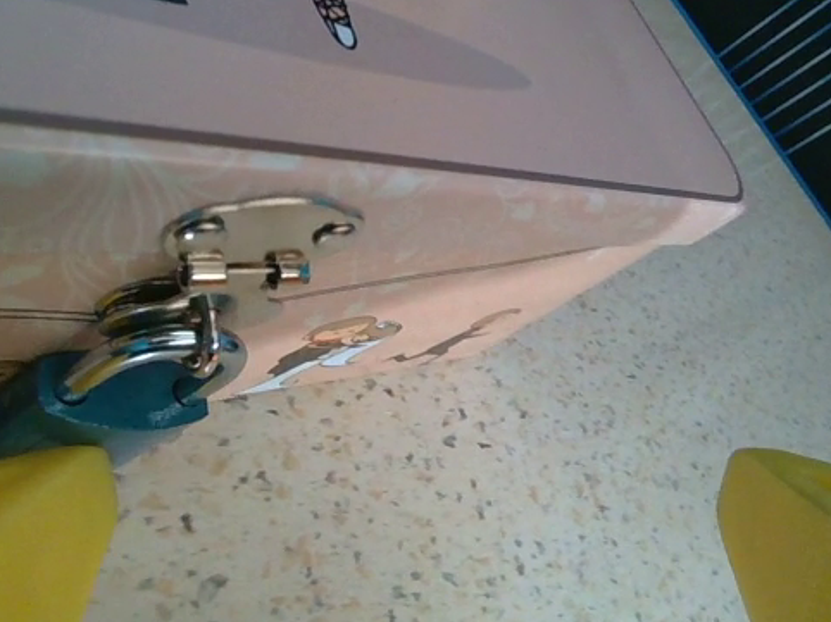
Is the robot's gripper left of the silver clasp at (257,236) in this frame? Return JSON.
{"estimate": false}
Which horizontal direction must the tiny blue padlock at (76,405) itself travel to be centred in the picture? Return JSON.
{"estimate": "right"}
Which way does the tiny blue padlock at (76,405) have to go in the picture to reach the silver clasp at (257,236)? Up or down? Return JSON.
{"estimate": "up"}
